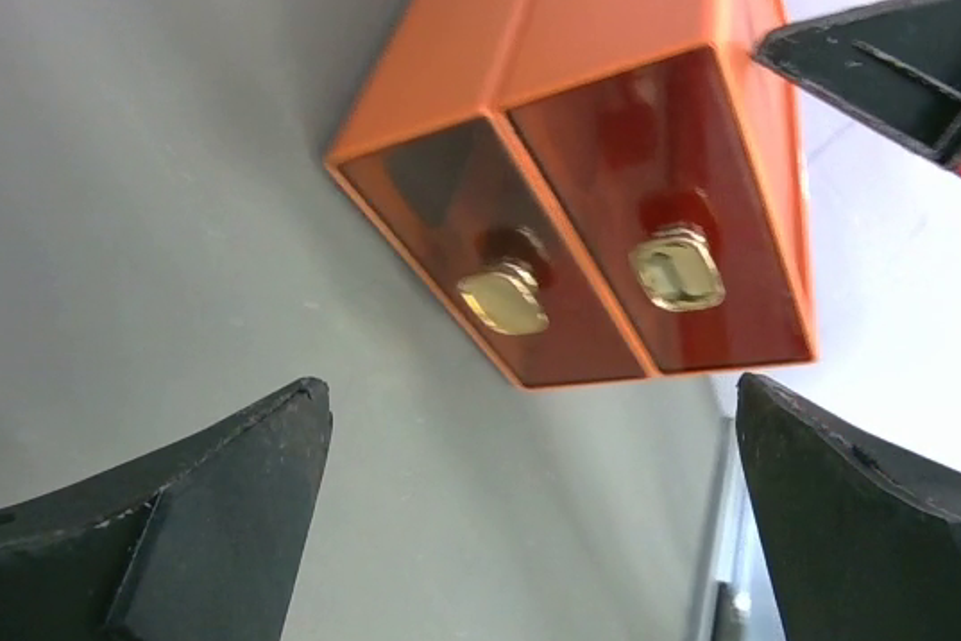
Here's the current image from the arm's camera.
[request] Would a ruler show the gold drawer knob seen at <677, 271> as wider than 4.9 cm?
A: Yes
B: No
[reply] B
